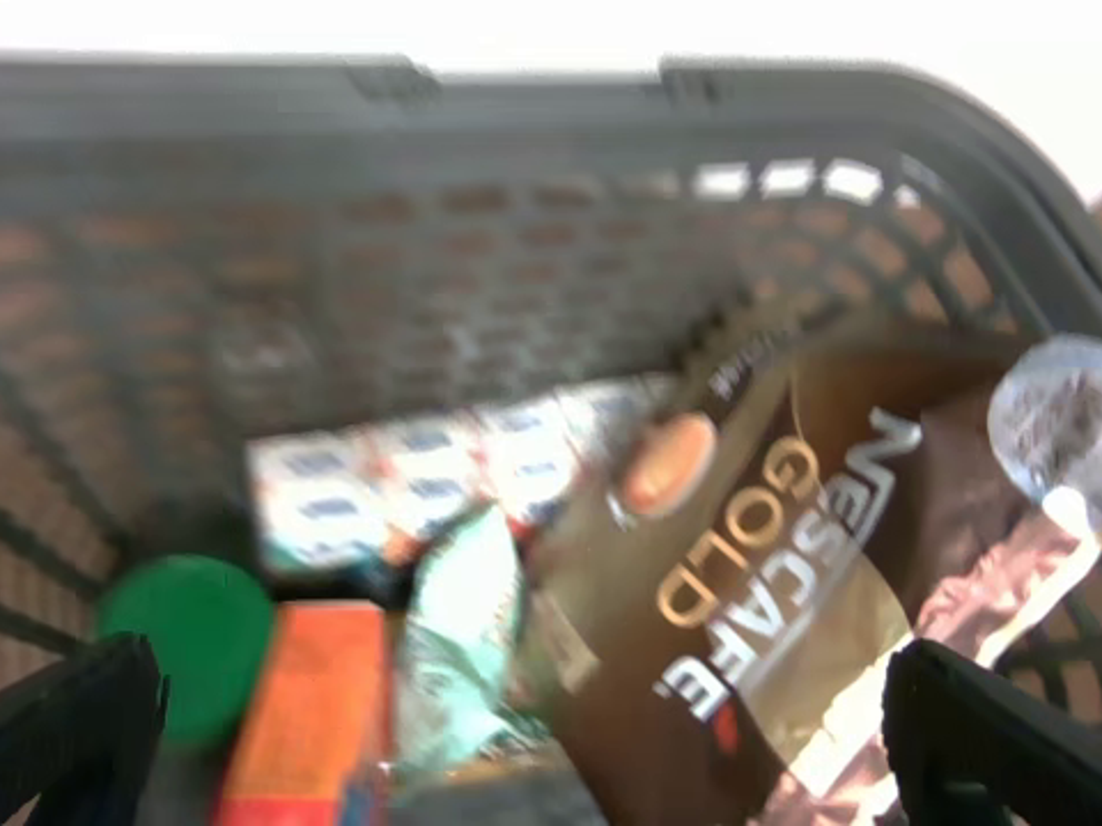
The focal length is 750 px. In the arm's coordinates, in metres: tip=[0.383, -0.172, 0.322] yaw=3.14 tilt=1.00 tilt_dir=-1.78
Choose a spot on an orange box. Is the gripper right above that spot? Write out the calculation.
Orange box: pixel (304, 778)
Going straight down, the gripper lands at: (352, 769)
Error right in the image ≈ -0.015 m
Error up in the image ≈ -0.003 m
Image right, in the arm's axes = (cos(yaw), sin(yaw)) = (cos(3.14), sin(3.14)) = (-1.000, 0.002)
Image up, in the arm's axes = (-sin(yaw), cos(yaw)) = (-0.002, -1.000)
Move = error right × image right + error up × image up = -0.015 × (-1.000, 0.002) + (-0.003) × (-0.002, -1.000) = (0.015, 0.003) m
Target = tip + move = (0.383, -0.172) + (0.015, 0.003) = (0.398, -0.169) m
Length of the move = √(0.015² + 0.003²) = 0.015 m
Lined up (within 0.02 m)? 0.015 < 0.02, so yes
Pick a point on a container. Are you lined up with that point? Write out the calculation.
Container: pixel (136, 265)
Going straight down, the gripper lands at: (352, 769)
Error right in the image ≈ -0.091 m
Error up in the image ≈ 0.139 m
Image right, in the arm's axes = (cos(yaw), sin(yaw)) = (cos(3.14), sin(3.14)) = (-1.000, 0.002)
Image up, in the arm's axes = (-sin(yaw), cos(yaw)) = (-0.002, -1.000)
Move = error right × image right + error up × image up = -0.091 × (-1.000, 0.002) + 0.139 × (-0.002, -1.000) = (0.091, -0.139) m
Target = tip + move = (0.383, -0.172) + (0.091, -0.139) = (0.474, -0.311) m
Length of the move = √(0.091² + (-0.139)²) = 0.166 m
Lined up (within 0.02 m)? 0.166 ≥ 0.02, so no
